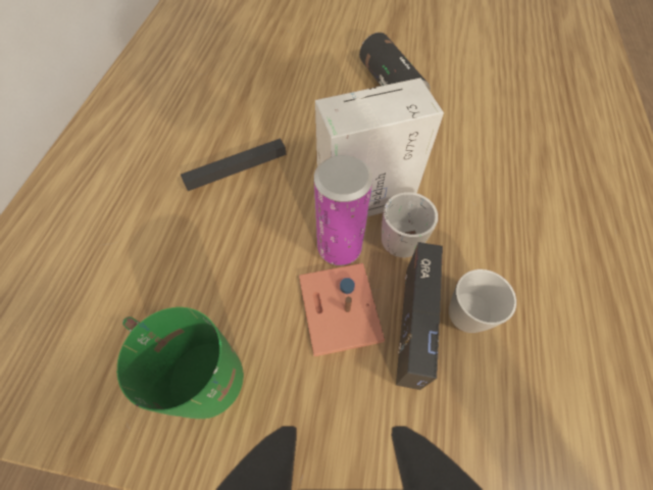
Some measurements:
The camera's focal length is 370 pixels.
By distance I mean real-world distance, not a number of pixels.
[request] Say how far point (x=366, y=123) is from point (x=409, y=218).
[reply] 152 millimeters
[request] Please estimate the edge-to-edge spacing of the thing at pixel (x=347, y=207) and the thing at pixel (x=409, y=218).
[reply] 21 millimeters
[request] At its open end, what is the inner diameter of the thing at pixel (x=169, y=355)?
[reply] 77 millimeters
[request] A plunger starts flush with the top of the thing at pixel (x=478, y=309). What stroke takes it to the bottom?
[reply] 46 millimeters
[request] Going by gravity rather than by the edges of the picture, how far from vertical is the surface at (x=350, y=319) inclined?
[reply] 90°
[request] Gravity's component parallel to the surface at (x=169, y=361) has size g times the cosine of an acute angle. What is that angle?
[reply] 3°
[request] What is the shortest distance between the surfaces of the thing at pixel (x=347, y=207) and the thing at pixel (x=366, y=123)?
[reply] 5 millimeters
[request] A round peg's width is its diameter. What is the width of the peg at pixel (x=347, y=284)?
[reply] 17 millimeters
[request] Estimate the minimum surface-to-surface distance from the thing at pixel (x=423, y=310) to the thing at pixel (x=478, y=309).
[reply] 18 millimeters
